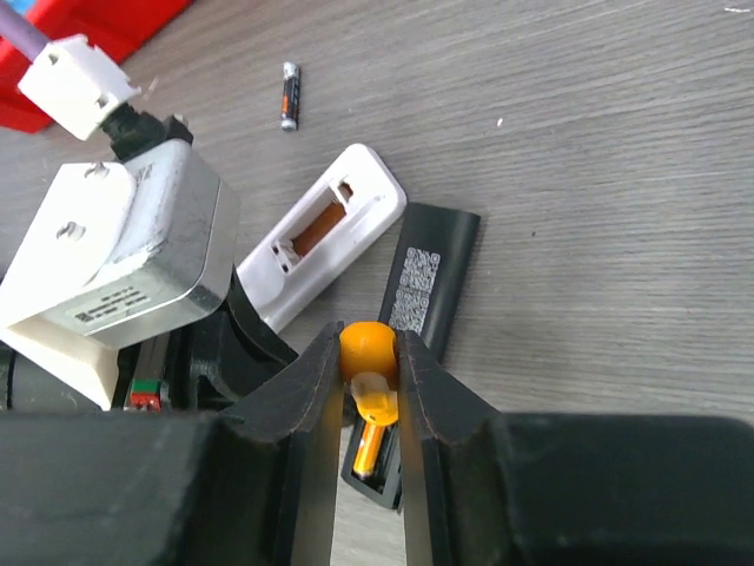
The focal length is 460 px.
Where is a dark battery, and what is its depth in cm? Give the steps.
Pixel: (291, 73)
Edges: (288, 130), (293, 63)
Size in pixels = √((293 − 288)² + (130 − 63)²) = 67 px
True size ≈ 4.3 cm
Distance from the camera = focal length × true size ÷ size in pixels = 460 × 4.3 ÷ 67 = 29.5 cm
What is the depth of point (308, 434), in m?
0.07
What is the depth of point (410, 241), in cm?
22.5
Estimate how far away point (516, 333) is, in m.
0.21
